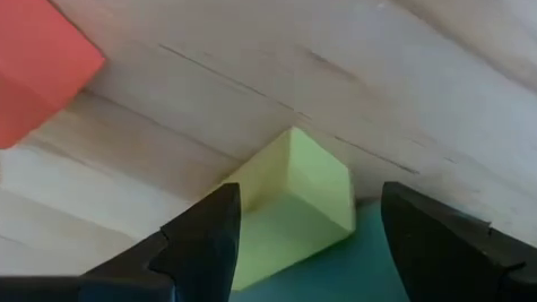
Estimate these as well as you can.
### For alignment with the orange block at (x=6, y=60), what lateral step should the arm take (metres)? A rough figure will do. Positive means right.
-0.08

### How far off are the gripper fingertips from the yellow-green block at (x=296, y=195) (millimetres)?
7

